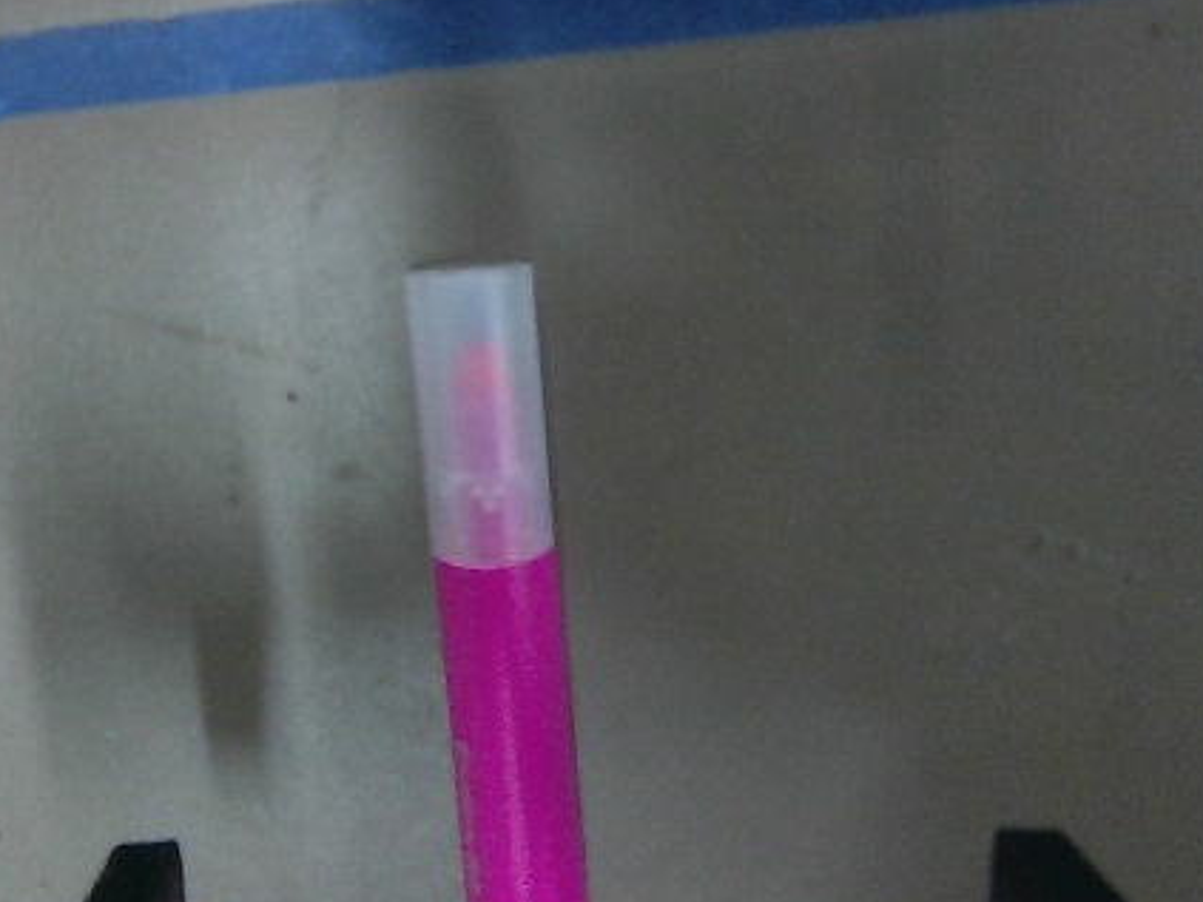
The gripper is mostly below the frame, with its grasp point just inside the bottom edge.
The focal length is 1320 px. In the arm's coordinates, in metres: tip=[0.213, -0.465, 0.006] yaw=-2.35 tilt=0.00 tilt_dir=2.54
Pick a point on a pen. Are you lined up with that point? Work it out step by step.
Pen: at (516, 758)
Where the gripper would land: (572, 819)
Error right in the picture ≈ -0.007 m
Error up in the picture ≈ 0.009 m
Picture right, in the arm's axes = (cos(yaw), sin(yaw)) = (cos(-2.35), sin(-2.35)) = (-0.703, -0.711)
Picture up, in the arm's axes = (-sin(yaw), cos(yaw)) = (0.711, -0.703)
Move = error right * picture right + error up * picture up = -0.007 * (-0.703, -0.711) + 0.009 * (0.711, -0.703) = (0.011, -0.001) m
New position = tip + move = (0.213, -0.465) + (0.011, -0.001) = (0.224, -0.466) m
Length of the move = sqrt(0.011^2 + (-0.001)^2) = 0.011 m
Lined up (within 0.02 m)? 0.011 < 0.02, so yes
